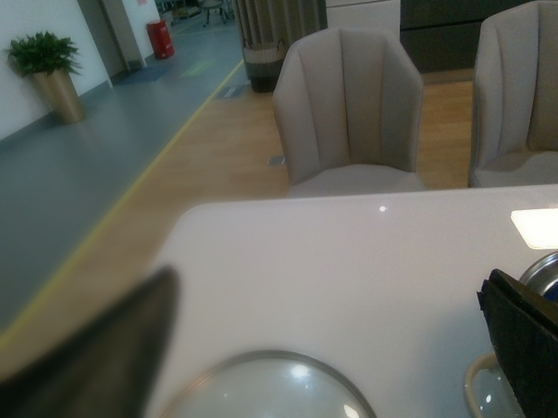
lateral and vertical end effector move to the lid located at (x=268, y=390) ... 36 mm to the left, 297 mm down
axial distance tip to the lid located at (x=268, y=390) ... 159 mm
